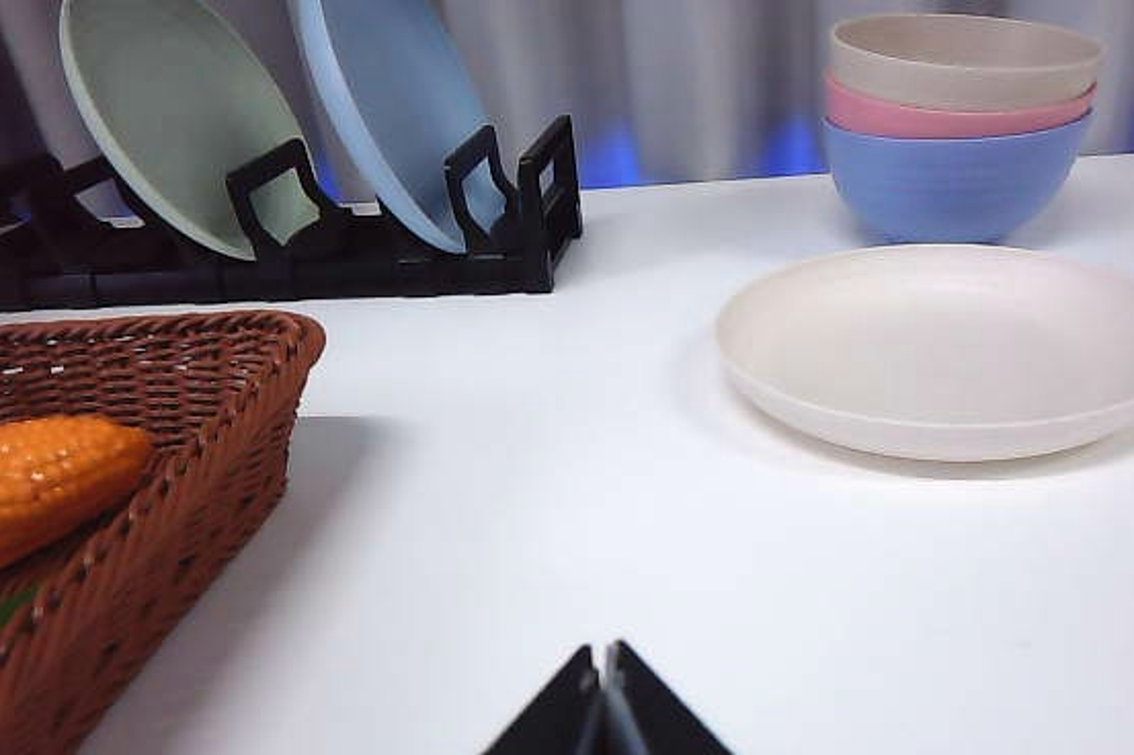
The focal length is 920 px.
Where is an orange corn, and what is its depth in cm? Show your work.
Position in the image: (21, 483)
Edges: (5, 426), (50, 540)
Span in the image = sqrt((50 - 5)**2 + (540 - 426)**2) = 123 px
Actual span ~ 4.3 cm
Depth = focal length * actual span / span in the image = 920 * 4.3 / 123 = 32.2 cm
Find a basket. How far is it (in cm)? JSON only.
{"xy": [212, 384], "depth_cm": 39.0}
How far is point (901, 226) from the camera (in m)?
0.532
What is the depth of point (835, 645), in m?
0.284
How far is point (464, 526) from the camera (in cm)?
35.9
